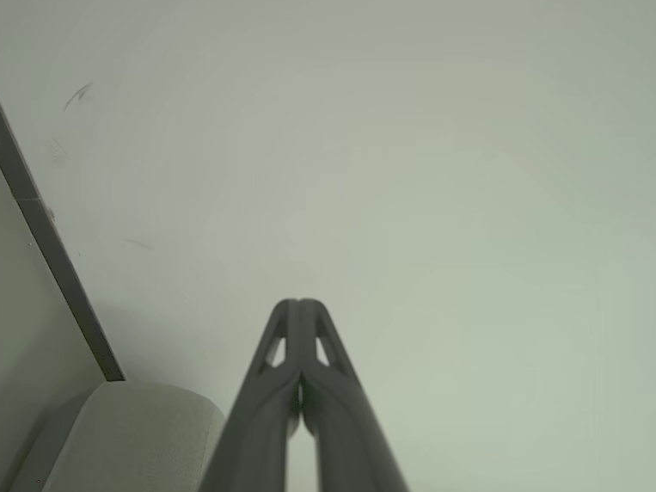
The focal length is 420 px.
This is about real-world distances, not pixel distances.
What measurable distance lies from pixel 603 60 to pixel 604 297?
379 mm

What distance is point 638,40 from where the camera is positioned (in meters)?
0.582

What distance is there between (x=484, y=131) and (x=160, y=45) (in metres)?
0.486

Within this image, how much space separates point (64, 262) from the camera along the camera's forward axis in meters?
0.744

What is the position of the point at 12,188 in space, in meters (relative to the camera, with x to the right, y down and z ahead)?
(-0.525, -0.097, 0.675)

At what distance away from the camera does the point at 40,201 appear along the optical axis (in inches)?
27.10

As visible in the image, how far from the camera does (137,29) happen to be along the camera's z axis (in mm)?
583

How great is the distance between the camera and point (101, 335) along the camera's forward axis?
0.822 meters

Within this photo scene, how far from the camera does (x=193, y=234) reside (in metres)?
0.727

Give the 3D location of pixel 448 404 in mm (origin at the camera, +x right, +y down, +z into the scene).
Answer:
(250, 329, 850)

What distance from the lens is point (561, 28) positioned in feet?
1.962

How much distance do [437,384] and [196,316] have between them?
500mm

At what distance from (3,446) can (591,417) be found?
110.9 centimetres

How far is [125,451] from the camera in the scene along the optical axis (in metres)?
0.554

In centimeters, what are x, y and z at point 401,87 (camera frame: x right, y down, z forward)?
(10.7, -22.7, 63.1)

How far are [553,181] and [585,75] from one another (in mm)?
152

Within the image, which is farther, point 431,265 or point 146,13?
point 431,265

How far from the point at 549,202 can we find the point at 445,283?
21.1cm

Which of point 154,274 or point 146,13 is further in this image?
point 154,274

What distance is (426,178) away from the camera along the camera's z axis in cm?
69.0
